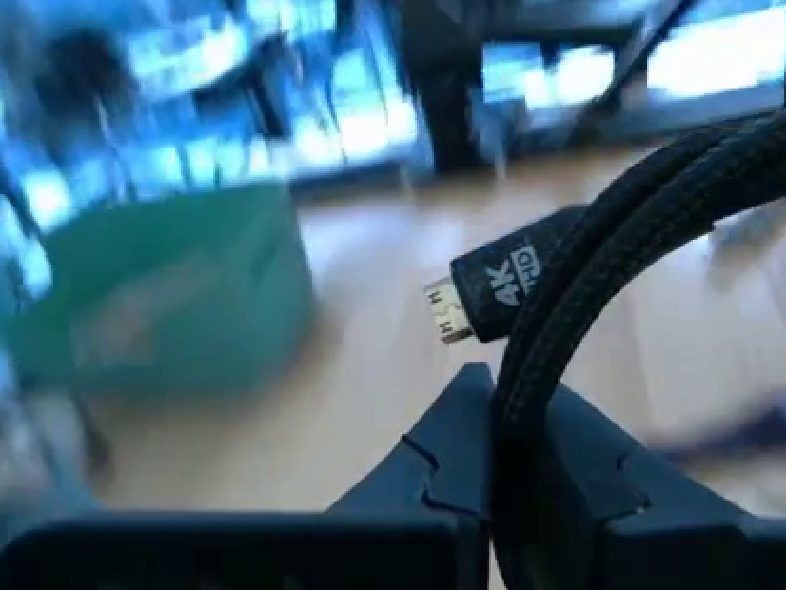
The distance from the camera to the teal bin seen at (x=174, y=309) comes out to 420 millimeters.
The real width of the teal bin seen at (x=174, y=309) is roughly 275 millimeters.
